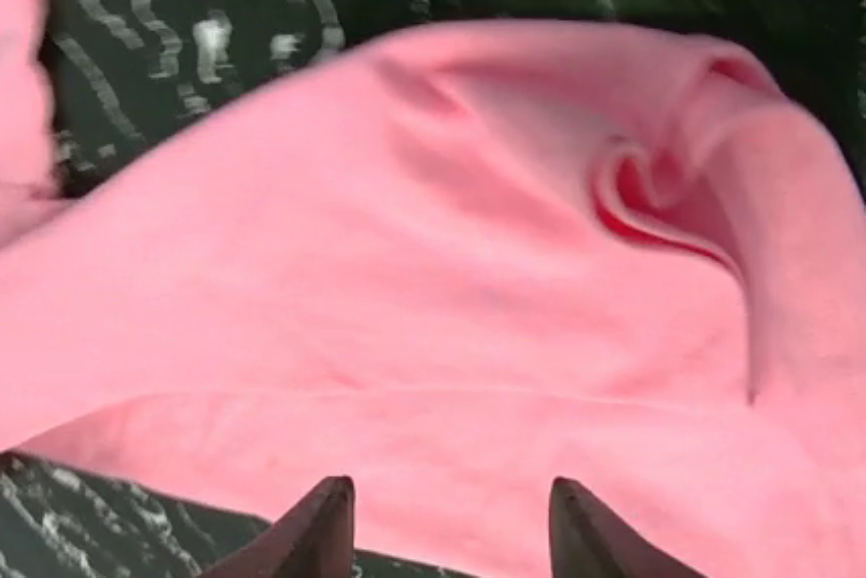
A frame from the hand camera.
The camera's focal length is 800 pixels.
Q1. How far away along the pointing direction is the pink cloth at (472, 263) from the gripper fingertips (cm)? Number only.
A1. 11.2

